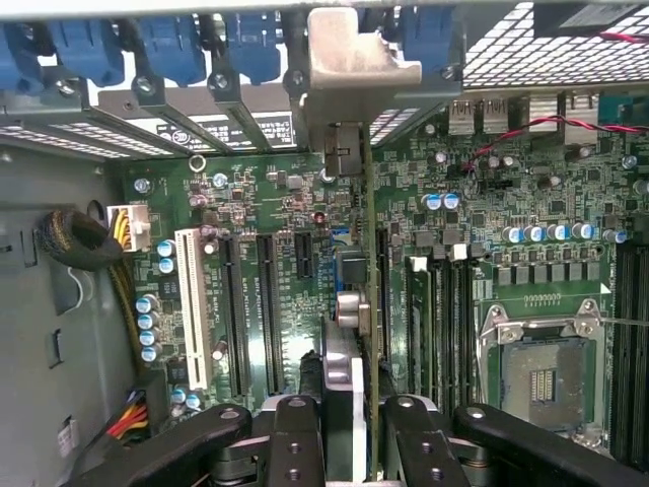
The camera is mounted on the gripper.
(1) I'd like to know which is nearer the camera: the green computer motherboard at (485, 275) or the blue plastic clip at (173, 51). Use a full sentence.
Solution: Checking the green computer motherboard at (485, 275) against the blue plastic clip at (173, 51), the one with less depth is the blue plastic clip.
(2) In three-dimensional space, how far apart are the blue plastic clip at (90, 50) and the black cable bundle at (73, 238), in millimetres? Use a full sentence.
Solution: The direct distance between the blue plastic clip at (90, 50) and the black cable bundle at (73, 238) works out to 89 mm.
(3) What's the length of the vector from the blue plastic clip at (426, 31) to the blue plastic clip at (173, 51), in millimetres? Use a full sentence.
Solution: The Euclidean distance from the blue plastic clip at (426, 31) to the blue plastic clip at (173, 51) measures 59 mm.
